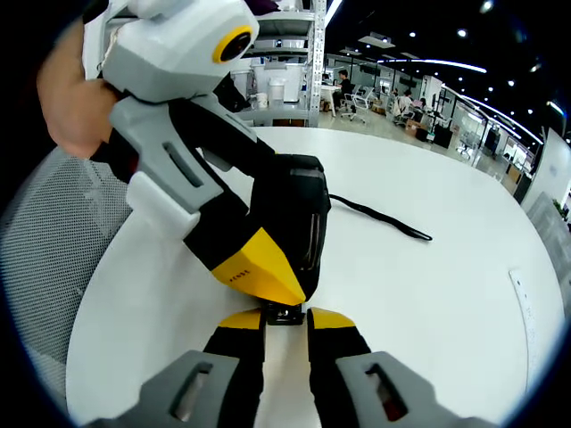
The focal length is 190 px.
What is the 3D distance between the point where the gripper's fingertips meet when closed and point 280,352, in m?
0.037

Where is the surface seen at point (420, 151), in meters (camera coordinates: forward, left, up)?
(0.415, -0.374, 0.191)

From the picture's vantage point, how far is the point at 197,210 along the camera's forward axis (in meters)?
0.062

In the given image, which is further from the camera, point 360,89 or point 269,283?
point 360,89

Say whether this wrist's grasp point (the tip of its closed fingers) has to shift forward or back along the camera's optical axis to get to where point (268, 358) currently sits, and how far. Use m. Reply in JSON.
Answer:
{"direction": "back", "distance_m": 0.026}

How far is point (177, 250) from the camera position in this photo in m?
0.160

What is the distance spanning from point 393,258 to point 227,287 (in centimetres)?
15.4

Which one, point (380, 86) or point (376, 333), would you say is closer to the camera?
point (376, 333)

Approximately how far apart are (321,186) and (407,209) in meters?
0.182

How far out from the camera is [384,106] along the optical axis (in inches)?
166.26

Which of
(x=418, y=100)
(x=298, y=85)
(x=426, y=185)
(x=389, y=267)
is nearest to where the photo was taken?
(x=389, y=267)

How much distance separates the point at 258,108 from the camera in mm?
873

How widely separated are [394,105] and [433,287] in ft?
17.418

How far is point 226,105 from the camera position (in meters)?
0.818

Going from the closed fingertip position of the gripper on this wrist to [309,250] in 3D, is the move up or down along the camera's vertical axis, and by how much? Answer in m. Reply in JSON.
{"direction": "up", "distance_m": 0.045}

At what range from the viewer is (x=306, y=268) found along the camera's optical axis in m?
0.104

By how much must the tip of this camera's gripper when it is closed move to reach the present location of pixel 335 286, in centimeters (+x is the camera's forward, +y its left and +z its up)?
(1.6, -3.4, 0.7)

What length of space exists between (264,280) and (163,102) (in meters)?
0.102

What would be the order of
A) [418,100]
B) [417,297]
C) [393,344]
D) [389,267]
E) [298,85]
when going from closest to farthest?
1. [393,344]
2. [417,297]
3. [389,267]
4. [298,85]
5. [418,100]

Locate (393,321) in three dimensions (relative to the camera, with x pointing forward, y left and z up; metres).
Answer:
(0.116, -0.083, -0.081)

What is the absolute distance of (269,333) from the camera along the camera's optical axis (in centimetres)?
11.3

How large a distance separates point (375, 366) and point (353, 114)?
4.467 m

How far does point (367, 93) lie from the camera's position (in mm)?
3681

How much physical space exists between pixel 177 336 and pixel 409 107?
5.452 meters

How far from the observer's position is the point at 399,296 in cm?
13.2

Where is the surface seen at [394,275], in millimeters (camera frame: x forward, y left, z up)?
(147, -97, -51)

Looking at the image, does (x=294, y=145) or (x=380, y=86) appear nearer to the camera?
(x=294, y=145)
